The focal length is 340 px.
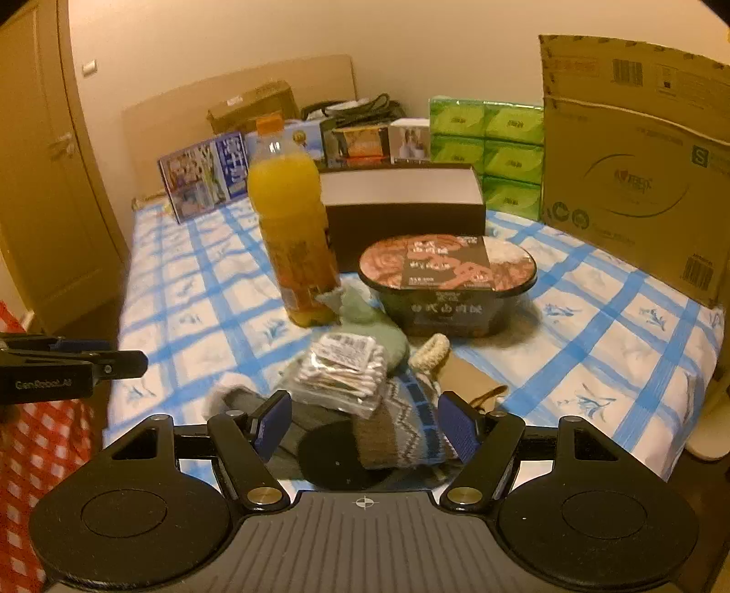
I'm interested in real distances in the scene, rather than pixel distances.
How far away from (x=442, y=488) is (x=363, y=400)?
4.07 inches

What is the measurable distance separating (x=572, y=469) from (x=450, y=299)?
0.986 feet

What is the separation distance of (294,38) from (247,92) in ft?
1.634

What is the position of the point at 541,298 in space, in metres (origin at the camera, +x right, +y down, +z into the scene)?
(0.252, -0.023, 0.440)

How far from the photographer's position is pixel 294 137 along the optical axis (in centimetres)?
91.7

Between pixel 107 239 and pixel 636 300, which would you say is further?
pixel 107 239

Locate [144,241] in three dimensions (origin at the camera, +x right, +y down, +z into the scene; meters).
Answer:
(-0.671, -0.221, 0.863)

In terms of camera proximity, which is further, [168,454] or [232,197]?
[232,197]

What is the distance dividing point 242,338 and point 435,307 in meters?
0.265

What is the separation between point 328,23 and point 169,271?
1819mm

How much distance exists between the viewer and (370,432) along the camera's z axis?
0.252m

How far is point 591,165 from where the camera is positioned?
1.517 ft

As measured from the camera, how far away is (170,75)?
1.206 meters

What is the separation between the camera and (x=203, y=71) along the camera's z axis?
4.217ft

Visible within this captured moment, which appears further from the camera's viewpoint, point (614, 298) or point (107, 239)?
point (107, 239)

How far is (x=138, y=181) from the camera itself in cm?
137.8

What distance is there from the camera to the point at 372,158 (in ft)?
2.928

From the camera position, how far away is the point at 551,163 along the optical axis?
0.542 m

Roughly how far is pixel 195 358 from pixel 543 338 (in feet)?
1.505

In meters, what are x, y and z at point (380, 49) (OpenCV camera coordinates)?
(0.083, -1.416, 1.410)

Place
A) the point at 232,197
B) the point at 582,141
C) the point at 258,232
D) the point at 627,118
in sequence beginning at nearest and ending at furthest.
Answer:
the point at 627,118
the point at 582,141
the point at 258,232
the point at 232,197

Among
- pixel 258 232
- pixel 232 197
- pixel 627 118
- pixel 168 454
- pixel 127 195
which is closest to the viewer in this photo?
pixel 168 454

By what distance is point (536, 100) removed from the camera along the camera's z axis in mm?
938
